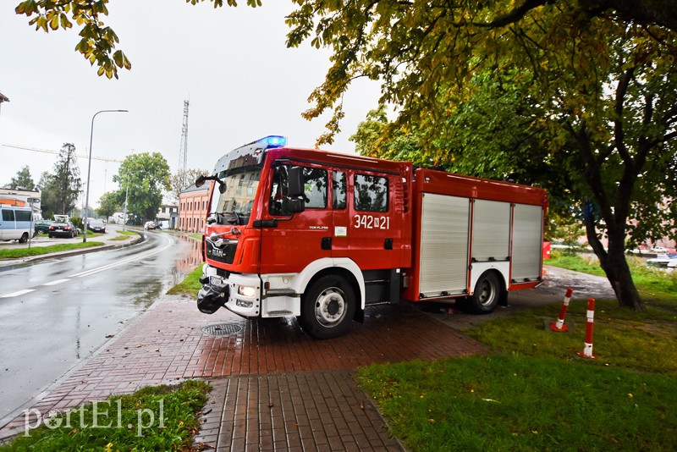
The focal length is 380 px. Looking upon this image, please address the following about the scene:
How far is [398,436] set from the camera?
10.2 feet

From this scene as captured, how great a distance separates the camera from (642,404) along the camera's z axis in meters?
3.77

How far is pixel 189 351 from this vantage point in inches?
202

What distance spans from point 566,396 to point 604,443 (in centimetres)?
82

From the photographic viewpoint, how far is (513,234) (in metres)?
8.40

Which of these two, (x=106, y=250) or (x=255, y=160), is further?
(x=106, y=250)

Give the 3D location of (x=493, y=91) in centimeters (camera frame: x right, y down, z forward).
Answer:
(412, -356, 996)

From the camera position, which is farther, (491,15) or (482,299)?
(482,299)

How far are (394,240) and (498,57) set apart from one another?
3.20 m

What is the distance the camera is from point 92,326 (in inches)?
255

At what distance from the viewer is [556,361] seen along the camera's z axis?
5.00m

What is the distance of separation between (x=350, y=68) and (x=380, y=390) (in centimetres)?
582

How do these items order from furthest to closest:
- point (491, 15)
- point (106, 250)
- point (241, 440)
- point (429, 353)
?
point (106, 250), point (491, 15), point (429, 353), point (241, 440)

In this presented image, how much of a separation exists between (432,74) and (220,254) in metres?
3.95

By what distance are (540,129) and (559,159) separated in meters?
1.68

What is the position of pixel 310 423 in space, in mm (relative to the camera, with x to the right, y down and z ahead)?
(-251, 1752, 3326)

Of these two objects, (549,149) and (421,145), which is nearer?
(421,145)

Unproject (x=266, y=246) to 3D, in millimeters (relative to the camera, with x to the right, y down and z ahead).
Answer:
(-1014, 291, 5258)

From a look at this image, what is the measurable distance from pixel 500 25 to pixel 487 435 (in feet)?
13.9

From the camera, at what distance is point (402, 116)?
5.67 m

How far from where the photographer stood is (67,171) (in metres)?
70.1

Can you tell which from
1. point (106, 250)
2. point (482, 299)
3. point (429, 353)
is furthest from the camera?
point (106, 250)

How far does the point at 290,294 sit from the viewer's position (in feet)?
17.8
